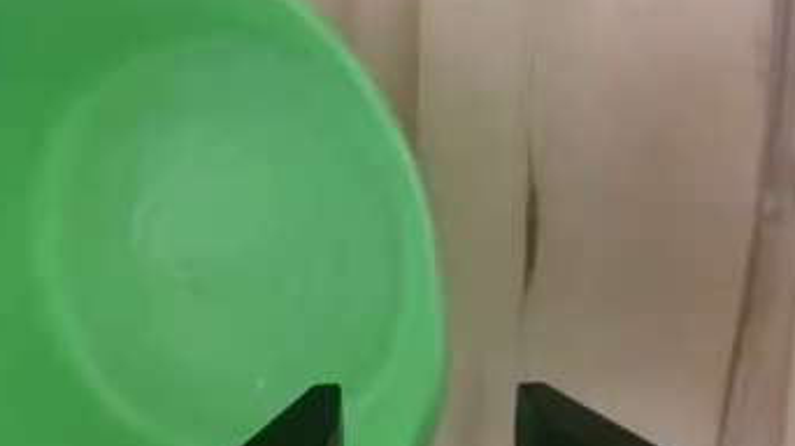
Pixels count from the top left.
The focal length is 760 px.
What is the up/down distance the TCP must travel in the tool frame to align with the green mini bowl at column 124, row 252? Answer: Up 7 millimetres
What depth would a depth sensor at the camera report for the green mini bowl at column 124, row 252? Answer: 165 millimetres
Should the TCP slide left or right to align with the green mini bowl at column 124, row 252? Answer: Left
